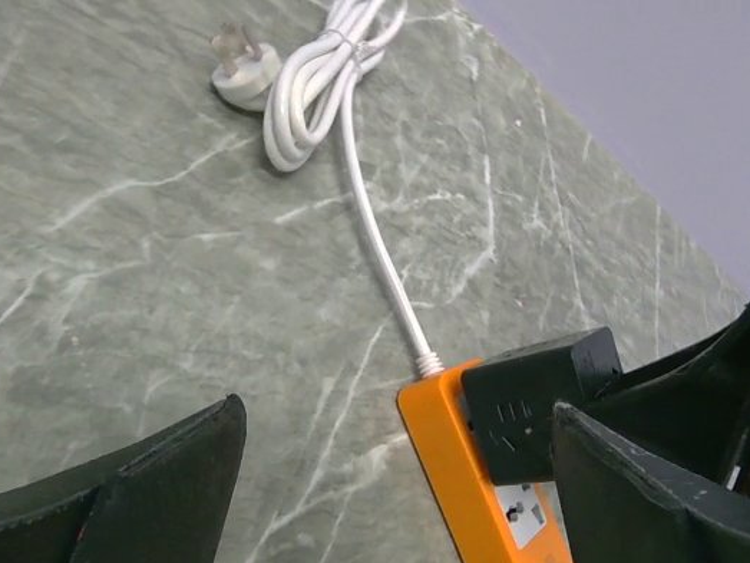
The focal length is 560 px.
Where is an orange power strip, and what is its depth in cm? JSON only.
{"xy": [508, 537], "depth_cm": 27.8}
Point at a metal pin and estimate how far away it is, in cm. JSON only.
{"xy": [217, 43], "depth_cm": 28.7}
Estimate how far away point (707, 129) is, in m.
0.61
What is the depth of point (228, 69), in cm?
28.3
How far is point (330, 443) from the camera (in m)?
0.27
